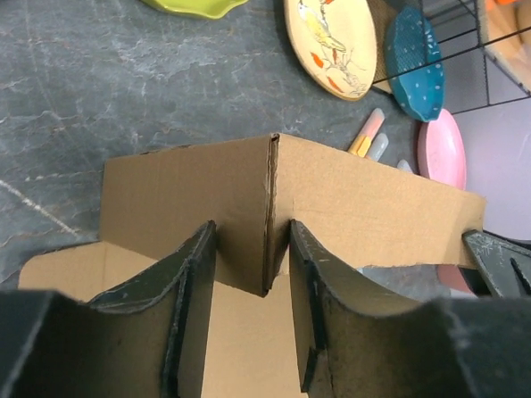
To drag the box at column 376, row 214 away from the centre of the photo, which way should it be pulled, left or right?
right

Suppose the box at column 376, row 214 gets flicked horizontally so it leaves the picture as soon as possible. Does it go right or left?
right

